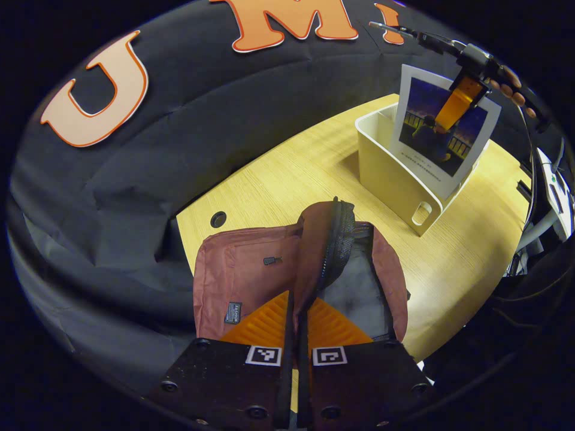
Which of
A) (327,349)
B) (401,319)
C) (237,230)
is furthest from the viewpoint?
(237,230)

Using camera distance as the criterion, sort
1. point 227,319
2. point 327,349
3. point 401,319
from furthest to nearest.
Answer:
point 227,319
point 401,319
point 327,349

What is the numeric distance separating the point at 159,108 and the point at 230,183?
35.4 centimetres

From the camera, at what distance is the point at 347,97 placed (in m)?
0.54

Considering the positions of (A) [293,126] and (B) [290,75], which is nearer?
(B) [290,75]

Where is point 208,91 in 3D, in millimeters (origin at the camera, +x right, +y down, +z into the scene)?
(-173, -305, 308)

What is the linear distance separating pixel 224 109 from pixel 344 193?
0.38 meters

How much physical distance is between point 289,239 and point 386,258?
0.19m

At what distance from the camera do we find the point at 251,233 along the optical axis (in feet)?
1.25

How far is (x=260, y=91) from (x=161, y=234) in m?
0.54

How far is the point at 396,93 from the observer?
649 millimetres

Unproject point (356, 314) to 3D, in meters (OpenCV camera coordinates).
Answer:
(0.111, 0.183, 0.259)

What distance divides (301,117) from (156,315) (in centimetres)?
88.5

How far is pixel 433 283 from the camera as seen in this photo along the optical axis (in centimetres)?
29.8

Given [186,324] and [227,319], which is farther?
[186,324]

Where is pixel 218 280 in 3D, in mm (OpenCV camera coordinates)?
(-137, 146, 343)

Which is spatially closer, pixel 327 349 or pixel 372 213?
pixel 327 349

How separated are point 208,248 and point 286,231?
0.17 meters

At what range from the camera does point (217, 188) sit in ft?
1.93

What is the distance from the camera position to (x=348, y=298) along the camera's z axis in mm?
278

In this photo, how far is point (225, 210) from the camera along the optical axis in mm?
535

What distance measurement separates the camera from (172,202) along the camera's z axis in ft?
1.68

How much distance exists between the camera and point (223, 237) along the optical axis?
0.38 m
